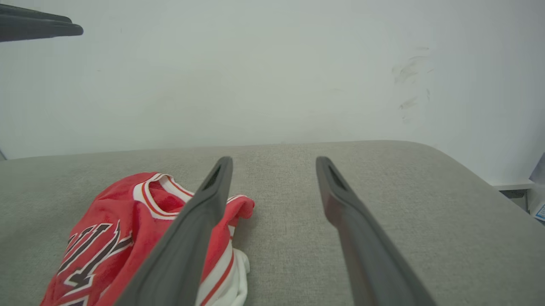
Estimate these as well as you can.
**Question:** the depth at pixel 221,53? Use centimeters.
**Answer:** Approximately 53.0 centimeters.

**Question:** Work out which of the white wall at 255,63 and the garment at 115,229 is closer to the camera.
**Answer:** the garment

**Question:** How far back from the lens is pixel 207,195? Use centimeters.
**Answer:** Roughly 8.3 centimeters from the viewpoint.

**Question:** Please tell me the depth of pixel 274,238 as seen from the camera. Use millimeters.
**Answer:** Depth: 222 millimeters.

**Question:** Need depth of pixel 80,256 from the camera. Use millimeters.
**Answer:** Looks like 158 millimeters.

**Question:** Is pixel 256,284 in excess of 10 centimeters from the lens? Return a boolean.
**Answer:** true

